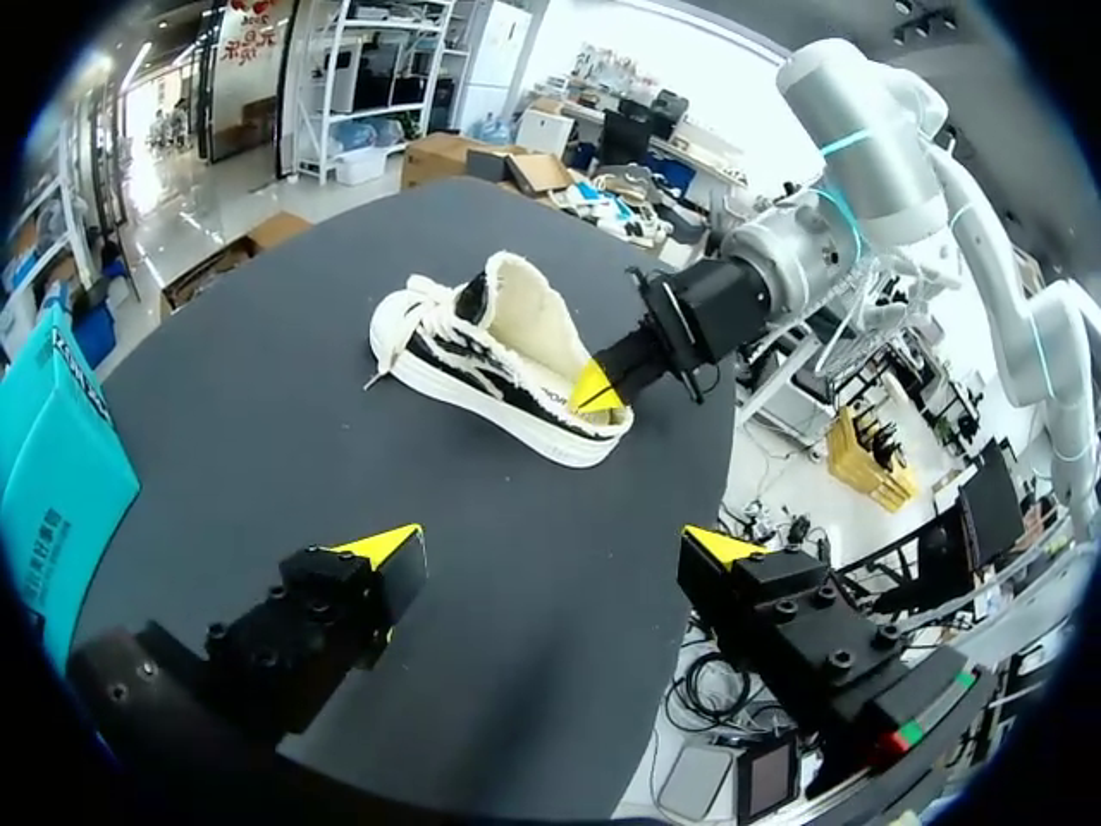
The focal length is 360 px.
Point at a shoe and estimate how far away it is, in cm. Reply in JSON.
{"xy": [491, 348], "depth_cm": 24.3}
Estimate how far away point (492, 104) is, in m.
3.004
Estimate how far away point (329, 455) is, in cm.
25.5
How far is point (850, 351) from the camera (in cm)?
137.1
